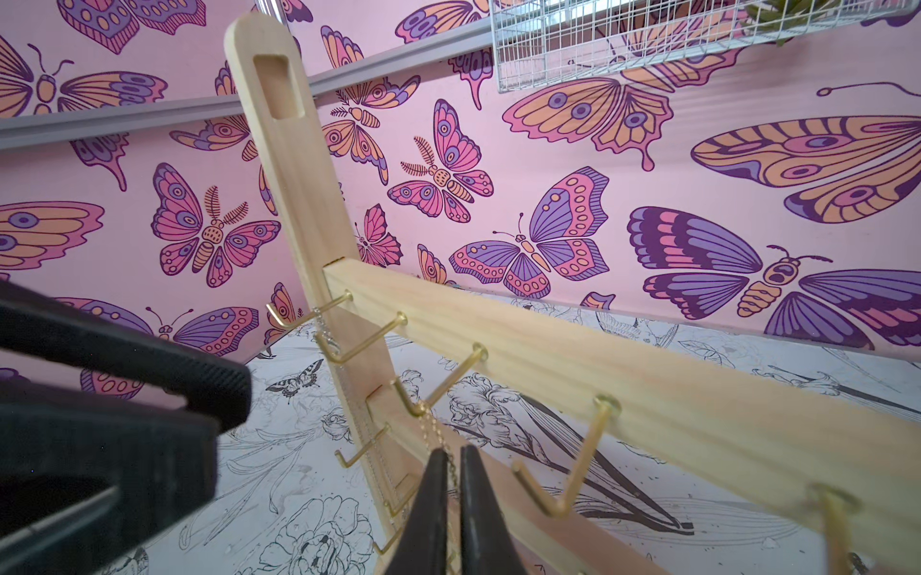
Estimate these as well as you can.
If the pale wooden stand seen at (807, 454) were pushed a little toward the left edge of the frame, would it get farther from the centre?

no

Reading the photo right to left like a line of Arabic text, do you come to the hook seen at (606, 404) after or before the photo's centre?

before

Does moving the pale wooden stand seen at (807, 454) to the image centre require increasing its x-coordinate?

no

